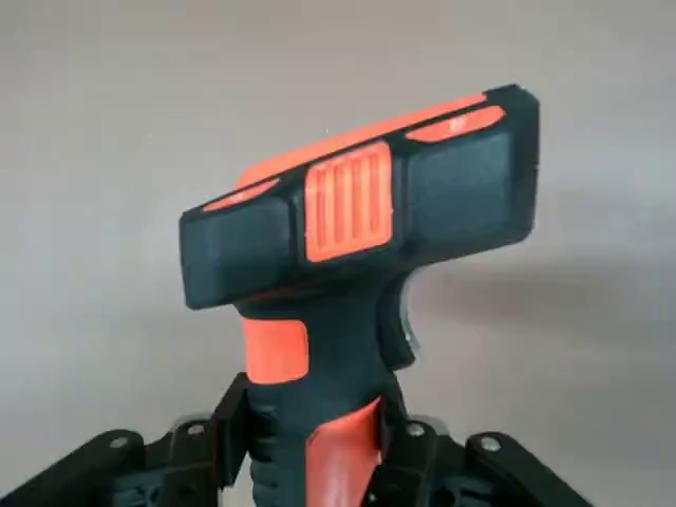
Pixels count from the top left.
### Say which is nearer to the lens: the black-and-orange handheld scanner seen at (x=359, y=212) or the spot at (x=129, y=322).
The black-and-orange handheld scanner seen at (x=359, y=212).

